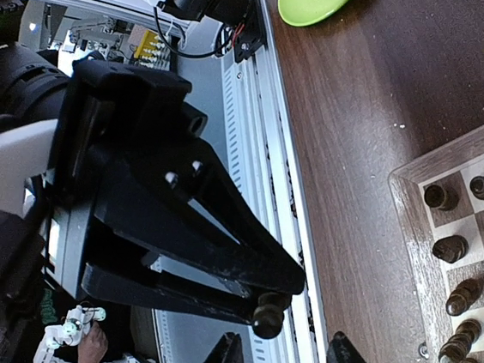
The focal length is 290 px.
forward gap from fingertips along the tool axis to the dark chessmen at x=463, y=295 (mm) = 36
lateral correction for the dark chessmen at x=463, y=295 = right
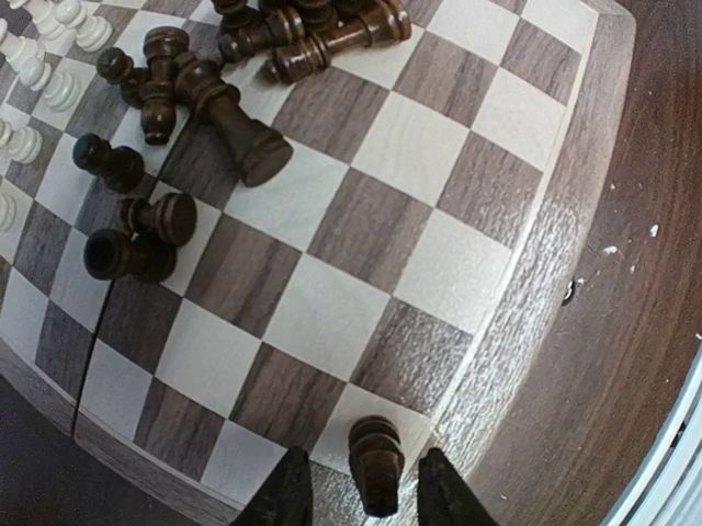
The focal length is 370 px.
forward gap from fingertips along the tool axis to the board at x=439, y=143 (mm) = 58
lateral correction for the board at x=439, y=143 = right
